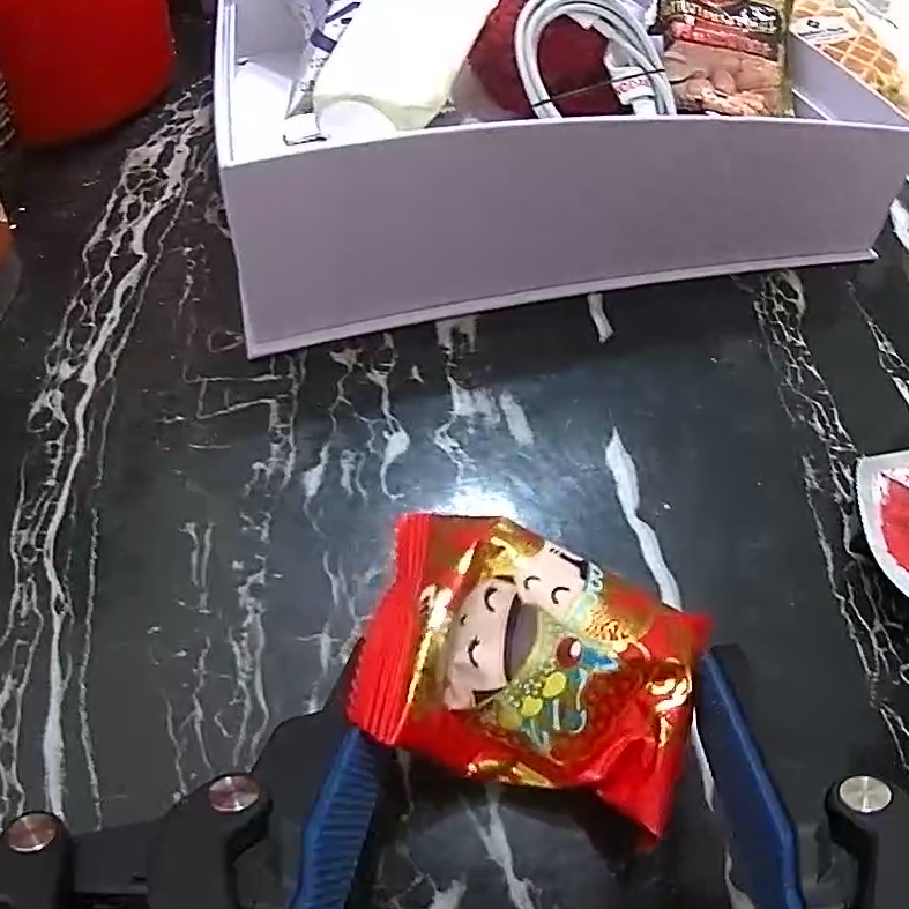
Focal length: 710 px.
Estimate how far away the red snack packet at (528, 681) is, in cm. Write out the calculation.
Physical size: about 3.8 cm
Opposite edges: (497, 779), (571, 553)
Size in pixels = sqrt((571 - 497)^2 + (779 - 553)^2) = 238 px
Distance = focal length * physical size / size in pixels = 710 * 3.8 / 238 = 11.3 cm
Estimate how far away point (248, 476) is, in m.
0.158
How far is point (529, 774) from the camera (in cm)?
10.5
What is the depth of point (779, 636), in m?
0.150
